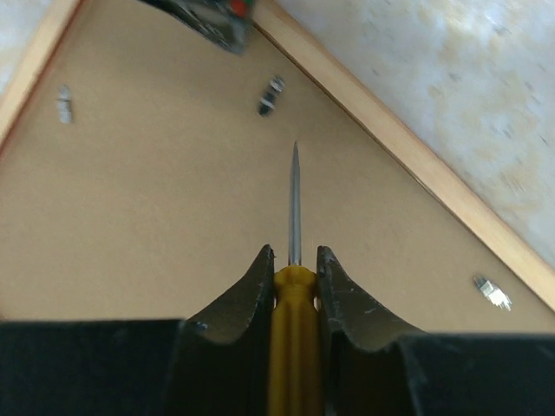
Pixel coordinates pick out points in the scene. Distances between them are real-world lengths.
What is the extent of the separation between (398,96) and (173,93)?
0.131m

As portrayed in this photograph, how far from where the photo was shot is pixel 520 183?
0.194 metres

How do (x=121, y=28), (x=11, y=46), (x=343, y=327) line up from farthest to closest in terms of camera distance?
(x=11, y=46) → (x=121, y=28) → (x=343, y=327)

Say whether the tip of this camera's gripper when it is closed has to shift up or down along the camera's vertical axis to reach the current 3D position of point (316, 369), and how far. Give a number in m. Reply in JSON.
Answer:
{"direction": "down", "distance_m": 0.019}

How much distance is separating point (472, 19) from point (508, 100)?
0.045 meters

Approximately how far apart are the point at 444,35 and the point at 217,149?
0.139 m

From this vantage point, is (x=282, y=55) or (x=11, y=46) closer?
(x=282, y=55)

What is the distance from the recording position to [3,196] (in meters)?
0.282

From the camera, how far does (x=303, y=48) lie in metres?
0.193

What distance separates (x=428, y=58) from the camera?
0.192 m

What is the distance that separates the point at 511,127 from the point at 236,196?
0.517 feet

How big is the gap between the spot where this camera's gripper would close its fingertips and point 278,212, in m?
0.079

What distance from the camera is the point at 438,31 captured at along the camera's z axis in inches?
7.40

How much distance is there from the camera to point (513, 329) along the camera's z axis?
205 mm

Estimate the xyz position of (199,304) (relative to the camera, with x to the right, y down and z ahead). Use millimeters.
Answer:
(-53, 66, 258)

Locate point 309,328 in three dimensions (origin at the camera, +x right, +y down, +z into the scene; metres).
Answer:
(0.008, 0.031, 0.096)

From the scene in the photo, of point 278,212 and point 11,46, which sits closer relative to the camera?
point 278,212

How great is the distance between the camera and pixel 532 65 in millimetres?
180

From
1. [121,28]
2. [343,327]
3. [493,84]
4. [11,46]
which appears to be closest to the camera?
[343,327]

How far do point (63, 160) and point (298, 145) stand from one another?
0.534ft

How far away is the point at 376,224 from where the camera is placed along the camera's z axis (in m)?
0.212

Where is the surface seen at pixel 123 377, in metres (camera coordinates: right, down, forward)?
(-0.013, 0.014, 0.032)

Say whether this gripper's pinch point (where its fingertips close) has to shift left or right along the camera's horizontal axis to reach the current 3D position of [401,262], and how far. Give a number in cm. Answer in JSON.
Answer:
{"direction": "right", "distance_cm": 6.4}

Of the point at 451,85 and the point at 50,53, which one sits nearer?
the point at 451,85

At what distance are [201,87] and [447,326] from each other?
7.91 inches

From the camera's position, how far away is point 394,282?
217mm

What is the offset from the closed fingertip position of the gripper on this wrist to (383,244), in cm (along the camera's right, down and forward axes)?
(5.3, 0.2, 6.4)
